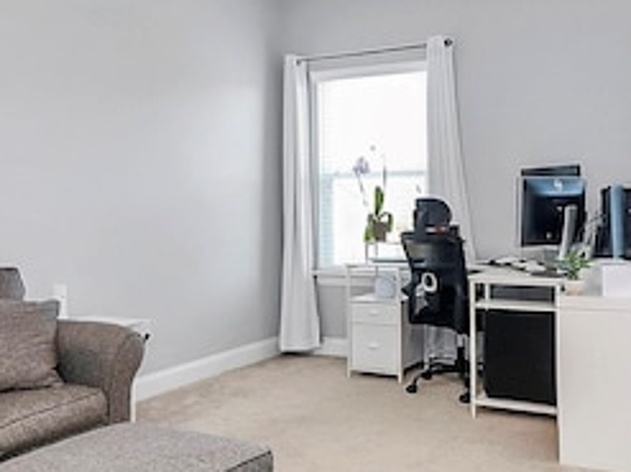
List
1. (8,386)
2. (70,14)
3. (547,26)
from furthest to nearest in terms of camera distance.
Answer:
(547,26), (70,14), (8,386)

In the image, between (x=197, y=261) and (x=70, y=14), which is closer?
(x=70, y=14)

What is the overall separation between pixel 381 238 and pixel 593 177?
1.45 metres

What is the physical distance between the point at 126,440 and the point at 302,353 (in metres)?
3.66

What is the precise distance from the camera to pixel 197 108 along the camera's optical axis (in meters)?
5.27

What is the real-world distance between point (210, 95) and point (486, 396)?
2627 millimetres

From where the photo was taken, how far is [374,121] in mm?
5906

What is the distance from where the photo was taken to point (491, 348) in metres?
4.46

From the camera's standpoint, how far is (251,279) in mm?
5812

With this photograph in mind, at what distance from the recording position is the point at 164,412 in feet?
14.7

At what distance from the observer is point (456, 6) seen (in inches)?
216

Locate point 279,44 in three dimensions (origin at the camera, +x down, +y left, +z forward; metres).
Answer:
(-1.47, 0.27, 6.13)

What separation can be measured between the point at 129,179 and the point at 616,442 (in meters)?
2.96

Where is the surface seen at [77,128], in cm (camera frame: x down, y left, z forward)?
(-59, 130, 439)

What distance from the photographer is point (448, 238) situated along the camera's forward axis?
4.76m

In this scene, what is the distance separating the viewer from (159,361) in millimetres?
4942

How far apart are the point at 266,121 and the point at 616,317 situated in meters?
3.26

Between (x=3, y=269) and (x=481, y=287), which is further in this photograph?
(x=481, y=287)

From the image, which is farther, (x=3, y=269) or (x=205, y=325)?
(x=205, y=325)

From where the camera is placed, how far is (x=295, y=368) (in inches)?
220

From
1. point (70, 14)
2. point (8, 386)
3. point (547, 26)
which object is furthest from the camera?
point (547, 26)

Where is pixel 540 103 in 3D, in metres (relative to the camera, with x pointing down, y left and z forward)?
(-0.87, -1.47, 5.22)

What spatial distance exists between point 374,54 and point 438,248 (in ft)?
5.59
